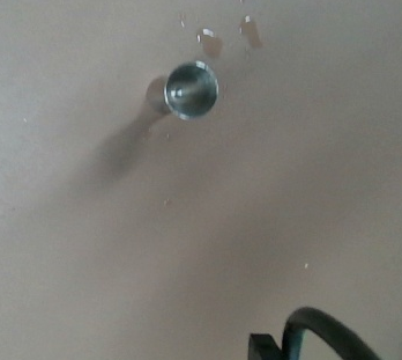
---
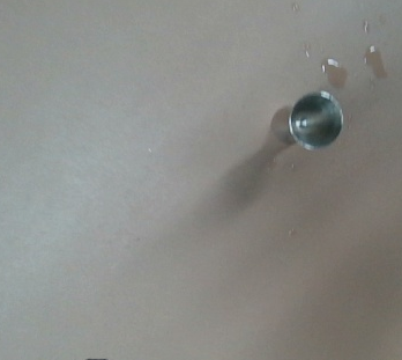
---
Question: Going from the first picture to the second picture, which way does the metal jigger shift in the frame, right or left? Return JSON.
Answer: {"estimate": "right"}

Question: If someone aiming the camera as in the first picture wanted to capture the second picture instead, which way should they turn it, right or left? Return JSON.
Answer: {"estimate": "left"}

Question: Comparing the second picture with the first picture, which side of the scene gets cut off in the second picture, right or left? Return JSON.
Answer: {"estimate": "right"}

